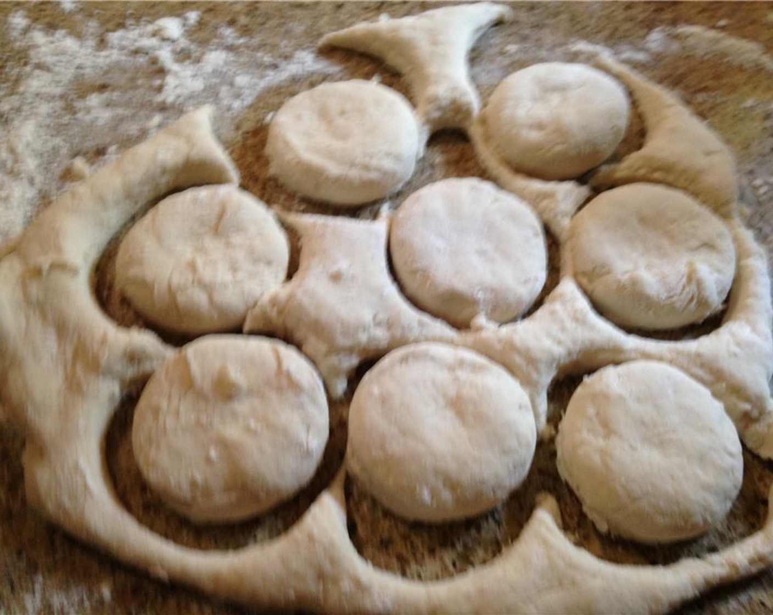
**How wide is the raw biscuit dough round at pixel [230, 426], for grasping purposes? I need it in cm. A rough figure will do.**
That'd be about 7 centimeters.

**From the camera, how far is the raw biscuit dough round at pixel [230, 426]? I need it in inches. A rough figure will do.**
It's roughly 13 inches from the lens.

